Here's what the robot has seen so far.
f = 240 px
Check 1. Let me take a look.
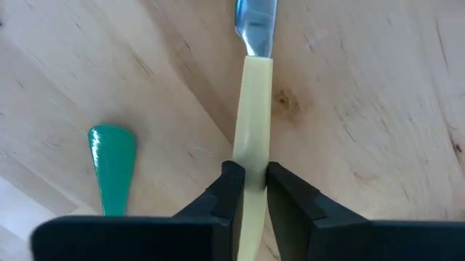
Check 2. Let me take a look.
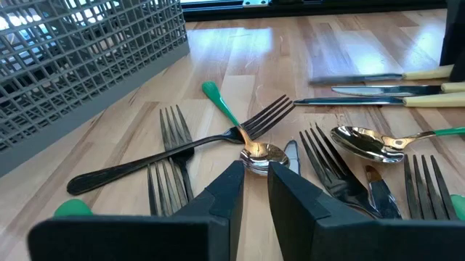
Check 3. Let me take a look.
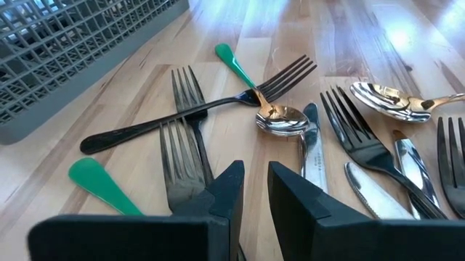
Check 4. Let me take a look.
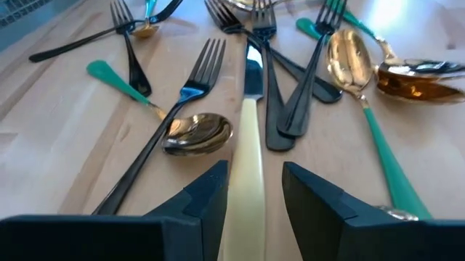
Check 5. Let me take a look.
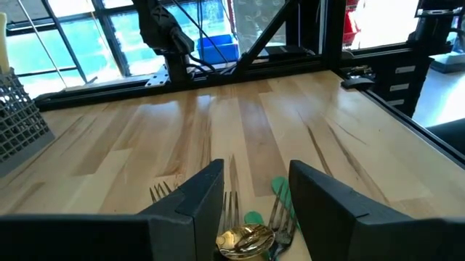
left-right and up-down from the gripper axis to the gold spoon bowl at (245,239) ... left: 0.1 centimetres; down: 9.8 centimetres
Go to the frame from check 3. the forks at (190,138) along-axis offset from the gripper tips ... 8.3 centimetres
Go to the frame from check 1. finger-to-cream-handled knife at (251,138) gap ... 1.8 centimetres
